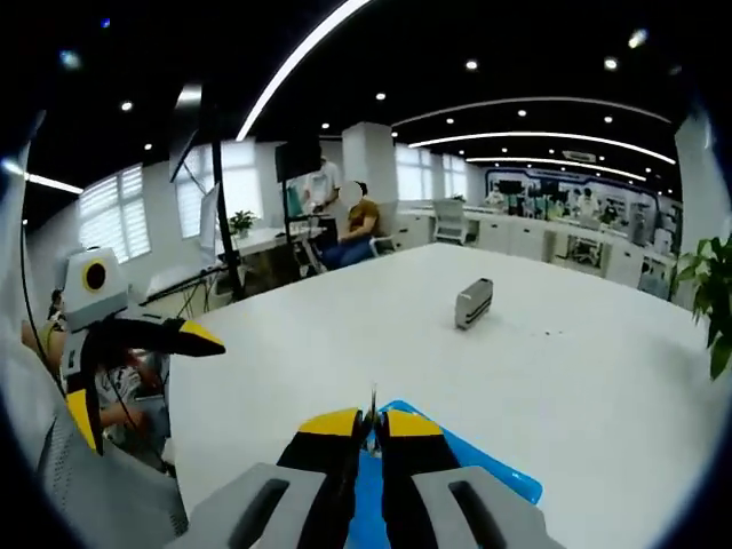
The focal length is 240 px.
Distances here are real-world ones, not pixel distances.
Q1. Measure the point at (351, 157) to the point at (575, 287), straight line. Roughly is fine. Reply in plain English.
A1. Just about 4.0 m.

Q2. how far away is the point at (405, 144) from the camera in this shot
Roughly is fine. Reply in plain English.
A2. Maybe 4.6 m.

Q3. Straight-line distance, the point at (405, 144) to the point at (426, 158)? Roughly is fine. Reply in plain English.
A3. Best guess: 0.7 m.

